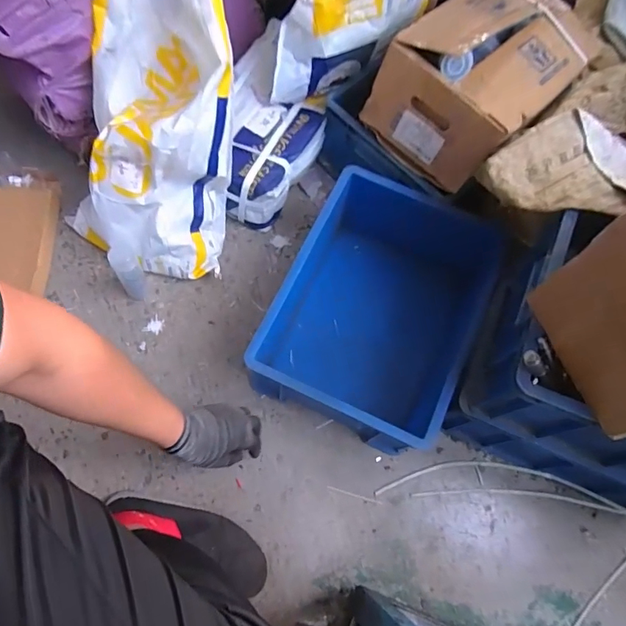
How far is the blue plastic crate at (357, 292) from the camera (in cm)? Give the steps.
Endpoints: (433, 199), (331, 416)
Real size ≈ 40.6 cm
Size in the image = sqrt((433 - 331)^2 + (416 - 199)^2) = 240 px
Focal length ≈ 440 px
Distance from the camera = focal length * real size / size in the image = 440 * 40.6 / 240 = 74.4 cm
